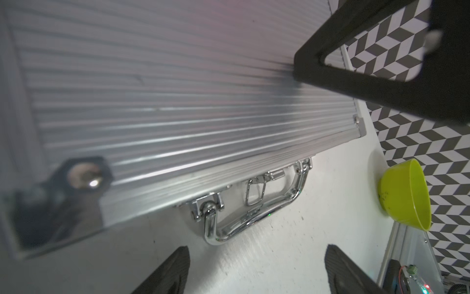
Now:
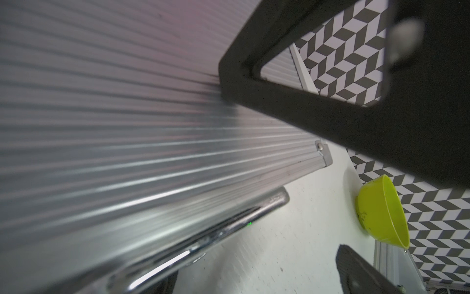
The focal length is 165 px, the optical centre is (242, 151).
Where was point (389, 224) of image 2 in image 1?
[410, 204]
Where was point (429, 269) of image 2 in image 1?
[450, 264]
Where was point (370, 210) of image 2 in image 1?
[393, 191]
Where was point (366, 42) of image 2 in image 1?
[416, 16]
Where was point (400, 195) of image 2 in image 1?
[429, 186]
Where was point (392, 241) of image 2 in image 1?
[411, 223]
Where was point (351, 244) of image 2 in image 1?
[368, 218]
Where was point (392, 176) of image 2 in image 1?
[423, 165]
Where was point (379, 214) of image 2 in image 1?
[401, 194]
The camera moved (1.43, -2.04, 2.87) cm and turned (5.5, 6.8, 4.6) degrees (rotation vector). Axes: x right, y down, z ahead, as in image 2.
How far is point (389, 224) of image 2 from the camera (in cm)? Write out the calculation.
Same point in image 1: (410, 204)
Lens distortion: small, but non-square pixels can throw off triangulation
Depth ~ 25.2 cm
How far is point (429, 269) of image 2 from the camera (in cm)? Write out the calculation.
Same point in image 1: (450, 264)
Lens distortion: small, but non-square pixels can throw off triangulation
Depth ~ 47.8 cm
